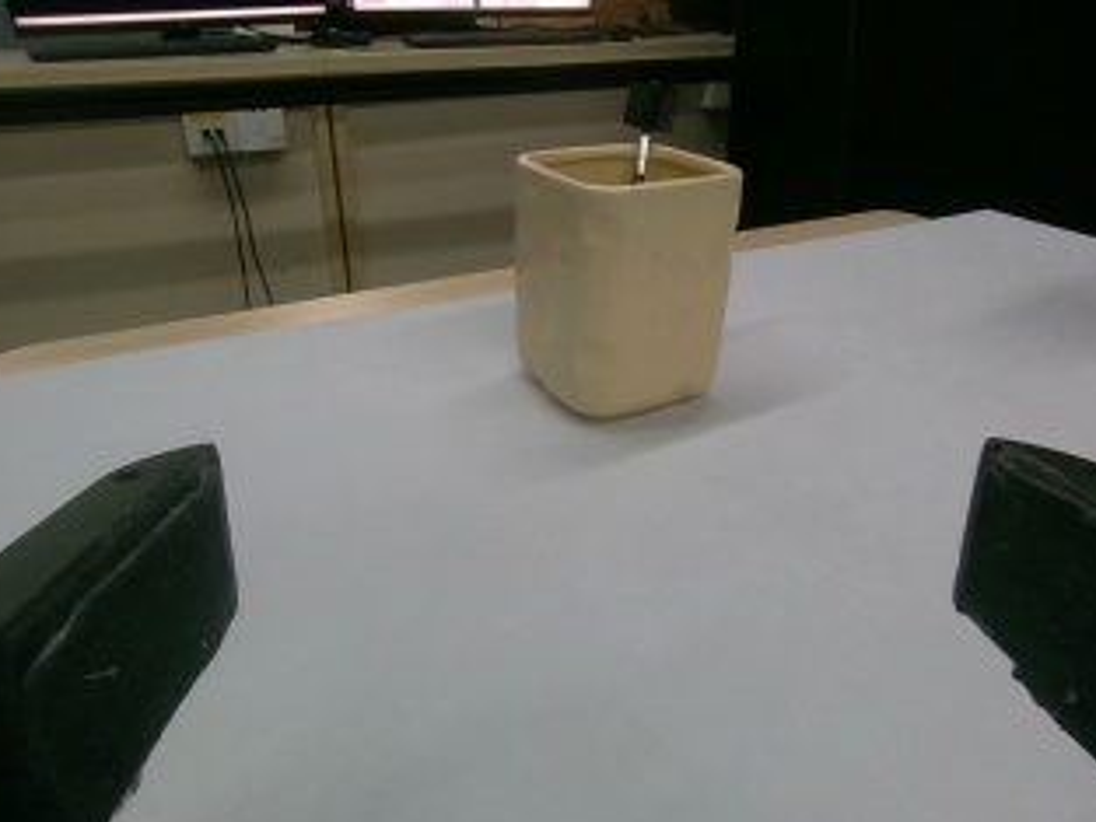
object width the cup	3.8 inches
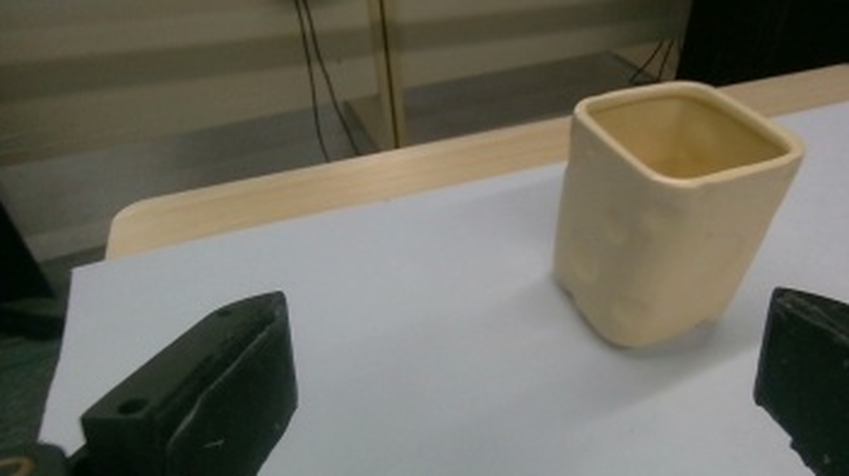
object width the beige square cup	3.9 inches
